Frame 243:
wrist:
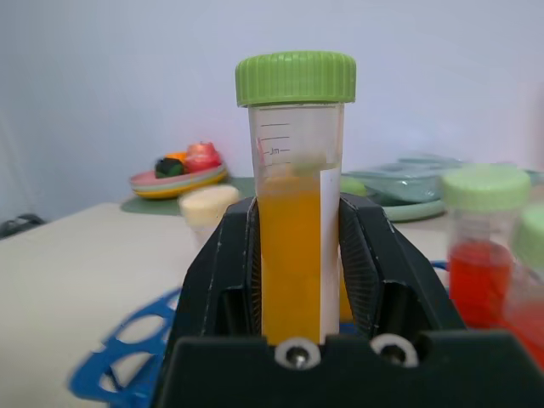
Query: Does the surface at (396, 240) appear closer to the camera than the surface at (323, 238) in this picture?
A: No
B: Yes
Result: B
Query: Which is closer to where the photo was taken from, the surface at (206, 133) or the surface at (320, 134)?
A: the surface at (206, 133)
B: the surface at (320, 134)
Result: B
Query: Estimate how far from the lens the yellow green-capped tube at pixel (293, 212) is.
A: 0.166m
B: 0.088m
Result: B
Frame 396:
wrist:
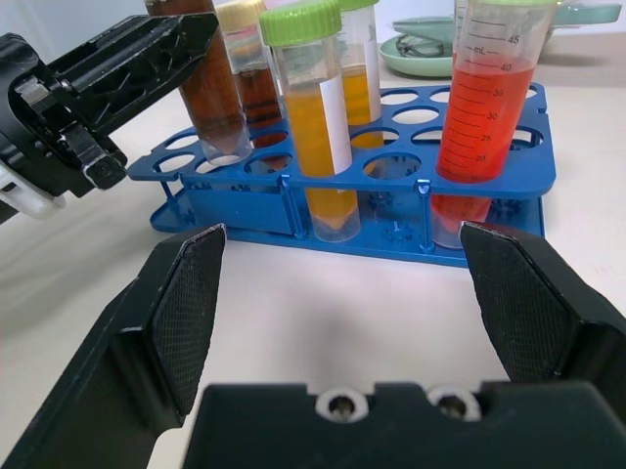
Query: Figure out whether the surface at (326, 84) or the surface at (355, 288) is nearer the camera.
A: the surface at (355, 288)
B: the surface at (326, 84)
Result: B
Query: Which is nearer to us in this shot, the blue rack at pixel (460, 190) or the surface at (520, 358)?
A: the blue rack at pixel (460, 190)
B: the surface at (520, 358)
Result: B
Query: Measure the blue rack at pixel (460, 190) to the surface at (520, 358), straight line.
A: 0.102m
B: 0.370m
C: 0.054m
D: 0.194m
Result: A
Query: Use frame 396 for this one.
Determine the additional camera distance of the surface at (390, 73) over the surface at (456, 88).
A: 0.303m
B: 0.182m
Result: A
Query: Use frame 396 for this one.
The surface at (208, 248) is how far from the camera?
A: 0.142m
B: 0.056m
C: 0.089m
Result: C
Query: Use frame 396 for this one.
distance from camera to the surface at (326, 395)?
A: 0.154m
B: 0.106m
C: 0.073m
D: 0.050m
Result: D
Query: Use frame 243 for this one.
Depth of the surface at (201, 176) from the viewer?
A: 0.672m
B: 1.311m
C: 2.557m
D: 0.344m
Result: A
